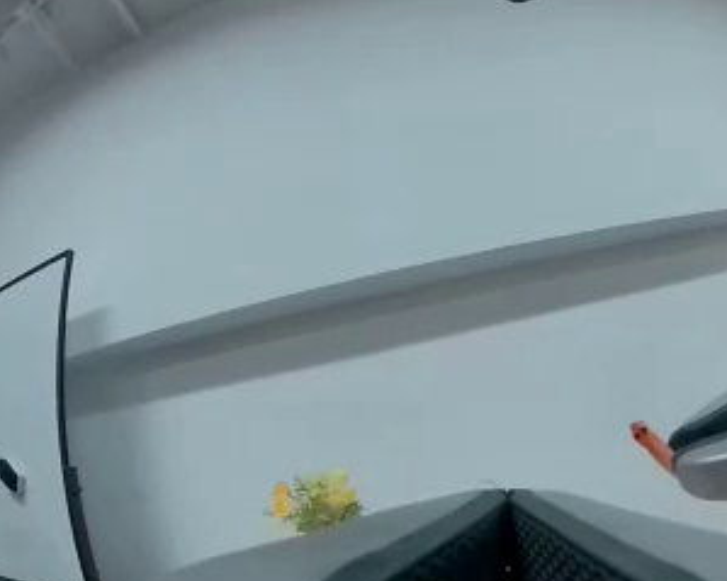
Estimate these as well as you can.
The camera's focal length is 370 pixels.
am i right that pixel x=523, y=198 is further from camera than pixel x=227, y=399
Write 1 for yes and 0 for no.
0
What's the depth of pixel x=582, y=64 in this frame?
about 37.6 inches
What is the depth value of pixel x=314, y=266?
about 37.5 inches
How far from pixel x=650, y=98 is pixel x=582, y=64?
about 10.1 inches
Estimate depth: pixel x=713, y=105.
about 31.2 inches
